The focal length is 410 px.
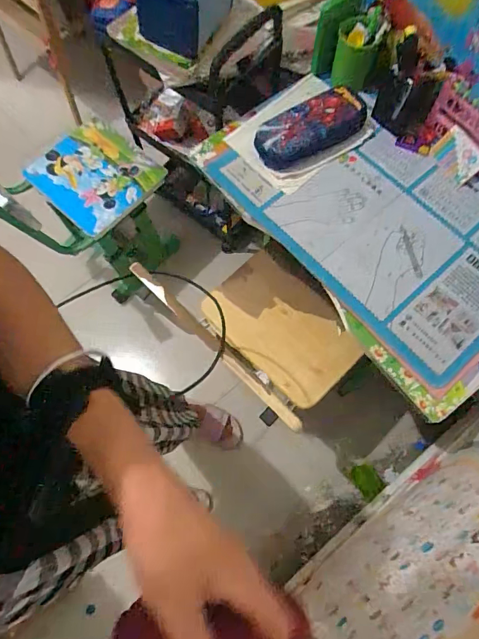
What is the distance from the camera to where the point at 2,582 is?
1.078 ft

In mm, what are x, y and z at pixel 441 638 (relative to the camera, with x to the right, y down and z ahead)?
(180, 283, 365)

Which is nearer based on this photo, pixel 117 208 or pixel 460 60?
pixel 460 60

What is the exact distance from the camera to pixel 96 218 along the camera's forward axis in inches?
41.16

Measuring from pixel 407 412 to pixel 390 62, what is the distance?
2.851 ft

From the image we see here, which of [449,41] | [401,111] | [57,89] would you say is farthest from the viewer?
[57,89]

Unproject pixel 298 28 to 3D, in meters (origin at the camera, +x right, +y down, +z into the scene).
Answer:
(0.134, -0.662, 0.951)

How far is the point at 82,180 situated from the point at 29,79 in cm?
75.4

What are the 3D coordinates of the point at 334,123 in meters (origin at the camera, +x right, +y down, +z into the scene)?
(0.187, -0.383, 0.817)

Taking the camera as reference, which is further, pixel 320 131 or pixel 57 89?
pixel 57 89

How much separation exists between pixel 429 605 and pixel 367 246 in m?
0.54

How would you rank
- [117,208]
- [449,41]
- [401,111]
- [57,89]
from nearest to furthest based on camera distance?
[449,41]
[401,111]
[117,208]
[57,89]

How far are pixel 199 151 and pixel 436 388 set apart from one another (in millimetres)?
631

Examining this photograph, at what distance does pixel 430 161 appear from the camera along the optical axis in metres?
0.82

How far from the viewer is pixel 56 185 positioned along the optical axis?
1.07 metres

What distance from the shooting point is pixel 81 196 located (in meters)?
1.07

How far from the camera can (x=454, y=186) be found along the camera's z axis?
80.8cm

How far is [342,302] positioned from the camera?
2.323ft

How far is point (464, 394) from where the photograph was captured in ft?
2.18

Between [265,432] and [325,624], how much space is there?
28.43 inches

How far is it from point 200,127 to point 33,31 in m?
0.75

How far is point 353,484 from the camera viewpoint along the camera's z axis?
1.15 m

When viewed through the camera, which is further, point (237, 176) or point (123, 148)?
point (123, 148)
